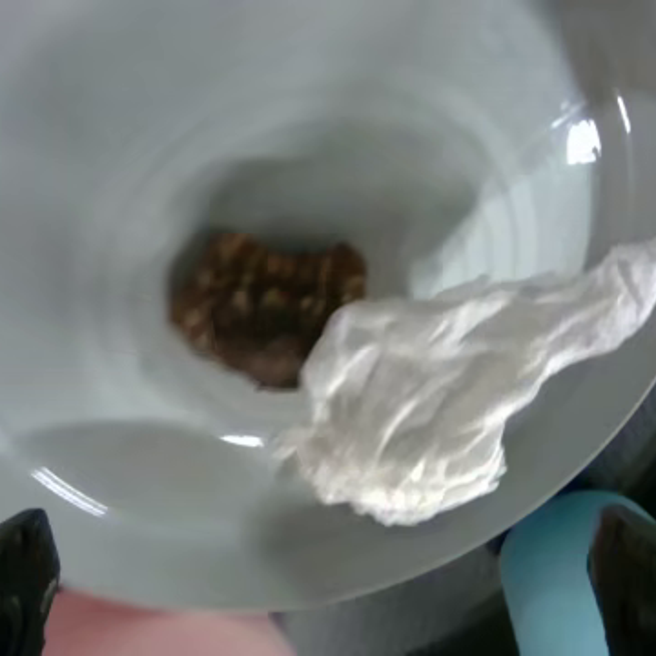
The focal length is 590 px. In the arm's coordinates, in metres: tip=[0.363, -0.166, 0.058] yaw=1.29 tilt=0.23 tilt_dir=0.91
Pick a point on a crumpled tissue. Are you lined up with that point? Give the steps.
Crumpled tissue: pixel (452, 394)
Spot straight below the gripper: (292, 421)
Offset right in the picture ≈ 0.030 m
Offset up in the picture ≈ 0.008 m
Picture right, in the arm's axes = (cos(yaw), sin(yaw)) = (cos(1.29), sin(1.29)) = (0.277, 0.961)
Picture up, in the arm's axes = (-sin(yaw), cos(yaw)) = (-0.961, 0.277)
Move = offset right · picture right + offset up · picture up = 0.030 · (0.277, 0.961) + 0.008 · (-0.961, 0.277) = (0.001, 0.031) m
Target = tip + move = (0.363, -0.166) + (0.001, 0.031) = (0.364, -0.135) m
Length of the move = √(0.001² + 0.031²) = 0.031 m
Lined up (within 0.02 m)? 0.031 ≥ 0.02, so no
